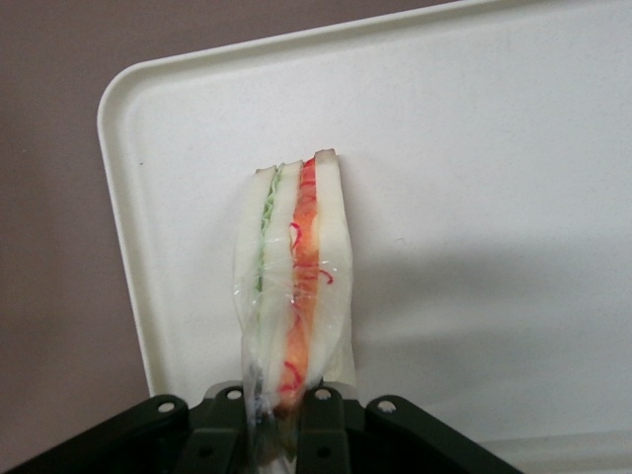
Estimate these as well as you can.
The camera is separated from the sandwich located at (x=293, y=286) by 15cm.
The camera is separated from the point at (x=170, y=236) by 23cm.
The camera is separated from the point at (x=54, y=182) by 24cm.
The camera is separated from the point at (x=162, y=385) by 24cm.
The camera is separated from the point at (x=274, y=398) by 12cm.
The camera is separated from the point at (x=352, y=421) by 11cm.
